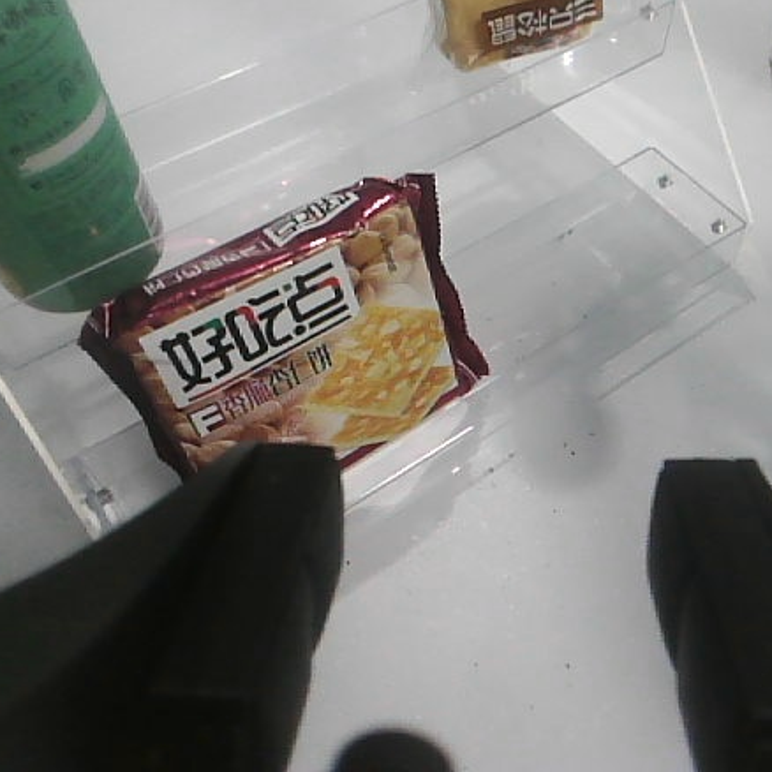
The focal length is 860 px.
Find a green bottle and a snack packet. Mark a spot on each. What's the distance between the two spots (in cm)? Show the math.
Green bottle: at (43, 182), depth ≈ 29.2 cm
Snack packet: at (314, 330), depth ≈ 34.6 cm
Gap across the image ≈ 9.4 cm
Depth gap = 34.6 − 29.2 = 5.4 cm
Straight-line distance = √(gap across the image² + depth gap²) = √(9.4² + 5.4²) = 10.8 cm
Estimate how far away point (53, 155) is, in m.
0.29
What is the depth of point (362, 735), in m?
0.35
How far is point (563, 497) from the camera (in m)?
0.41
